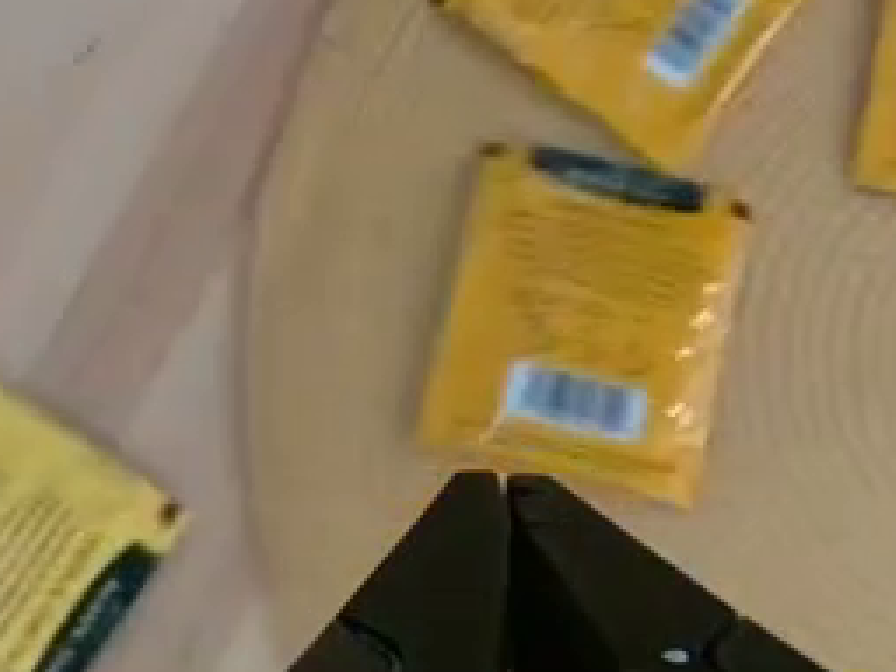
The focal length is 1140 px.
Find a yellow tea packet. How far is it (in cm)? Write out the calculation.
Pixel: (575, 376)
Endpoints: (456, 290), (722, 349)
Size in the image = √((722 − 456)² + (349 − 290)²) = 272 px
Actual size ≈ 6.3 cm
Distance = focal length × actual size / size in the image = 1140 × 6.3 / 272 = 26.4 cm
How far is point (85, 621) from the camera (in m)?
0.240
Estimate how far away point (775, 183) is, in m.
0.273
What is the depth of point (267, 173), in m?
0.265
